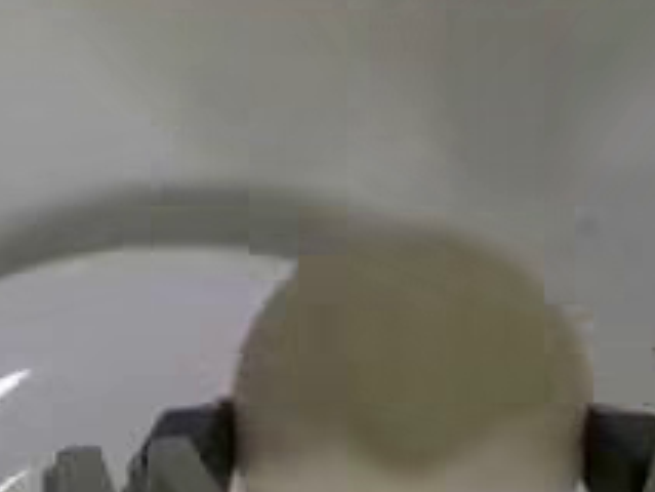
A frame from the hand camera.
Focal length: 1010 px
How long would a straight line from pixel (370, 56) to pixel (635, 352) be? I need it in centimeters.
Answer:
Just about 16 cm.
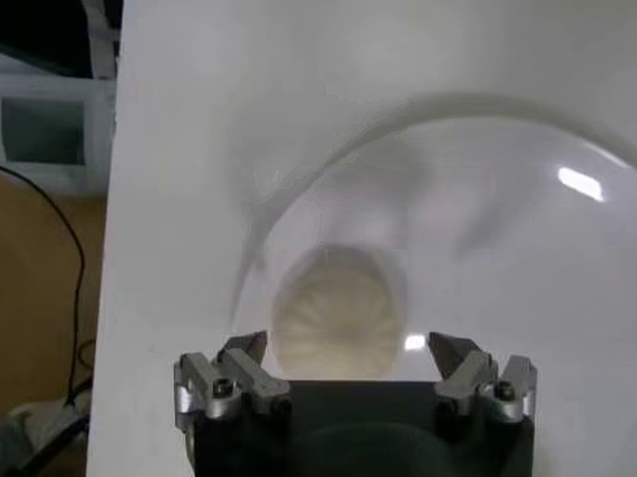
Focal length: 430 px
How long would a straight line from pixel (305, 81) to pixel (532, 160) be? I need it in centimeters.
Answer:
Just about 16 cm.
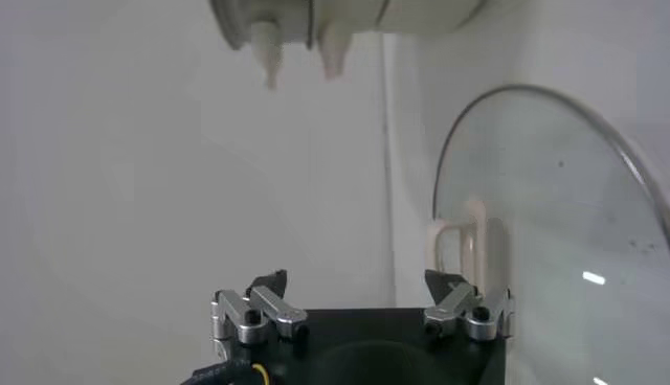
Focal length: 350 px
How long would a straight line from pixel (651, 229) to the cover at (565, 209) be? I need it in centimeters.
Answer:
Just about 5 cm.
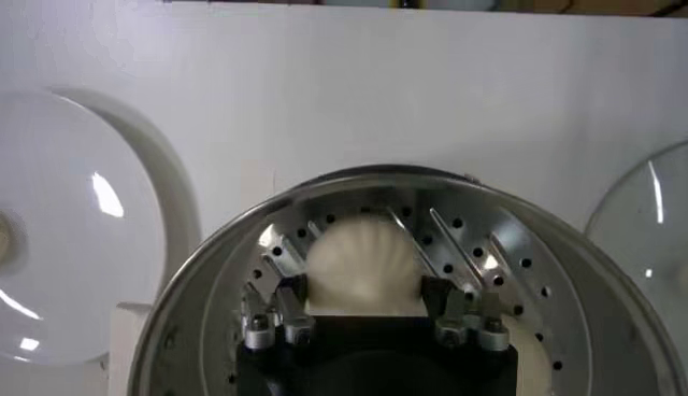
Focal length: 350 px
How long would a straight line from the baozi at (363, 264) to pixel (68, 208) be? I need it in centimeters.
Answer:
Just about 40 cm.
